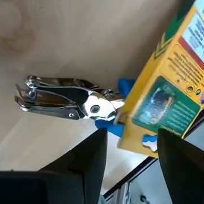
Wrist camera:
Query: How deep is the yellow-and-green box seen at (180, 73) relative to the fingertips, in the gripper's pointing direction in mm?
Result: 35
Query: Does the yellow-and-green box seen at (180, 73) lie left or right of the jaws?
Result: right
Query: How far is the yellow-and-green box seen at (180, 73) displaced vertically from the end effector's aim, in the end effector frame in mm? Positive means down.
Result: -31
